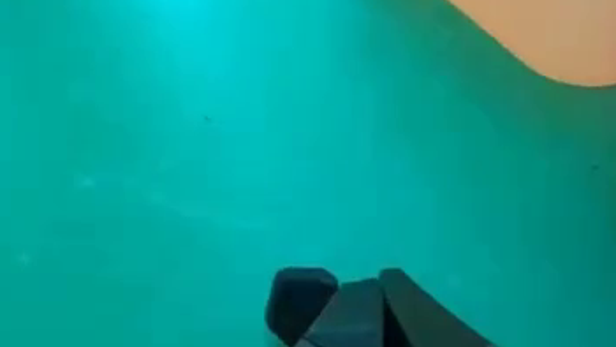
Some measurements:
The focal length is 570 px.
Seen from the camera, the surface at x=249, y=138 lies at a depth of 16.4 cm.
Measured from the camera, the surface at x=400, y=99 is 17.2 cm away.
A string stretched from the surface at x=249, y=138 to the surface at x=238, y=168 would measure 1.1 cm.
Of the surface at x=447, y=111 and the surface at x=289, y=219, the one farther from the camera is the surface at x=447, y=111.
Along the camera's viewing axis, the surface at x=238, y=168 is 15.6 cm out.
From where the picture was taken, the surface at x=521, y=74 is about 17.6 cm away.
